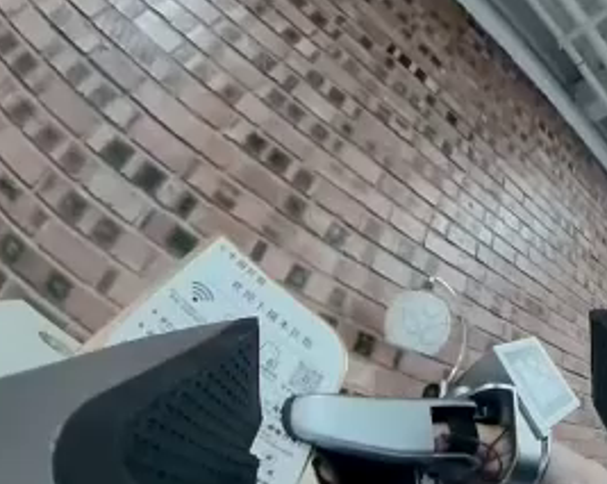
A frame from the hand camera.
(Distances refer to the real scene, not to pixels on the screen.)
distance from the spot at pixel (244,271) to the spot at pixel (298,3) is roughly 87.8 cm
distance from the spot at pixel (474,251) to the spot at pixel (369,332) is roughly 40.9 cm
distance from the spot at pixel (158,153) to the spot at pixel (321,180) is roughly 33.9 cm
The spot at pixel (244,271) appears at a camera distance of 22.6 cm.
